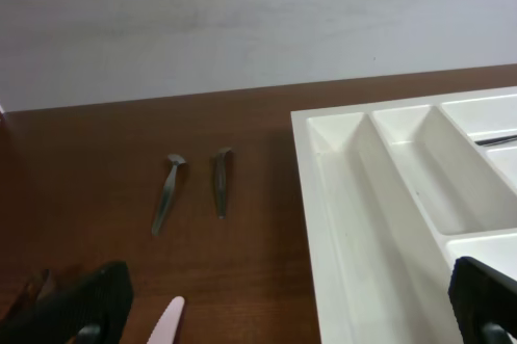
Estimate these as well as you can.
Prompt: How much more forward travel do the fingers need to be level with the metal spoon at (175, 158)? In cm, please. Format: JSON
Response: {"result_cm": 32.1}

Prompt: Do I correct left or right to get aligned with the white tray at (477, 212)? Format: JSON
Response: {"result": "right"}

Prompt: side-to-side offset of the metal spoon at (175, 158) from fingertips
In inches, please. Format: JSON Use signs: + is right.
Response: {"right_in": -6.0}

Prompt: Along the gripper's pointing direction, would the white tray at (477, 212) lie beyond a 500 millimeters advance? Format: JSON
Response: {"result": false}

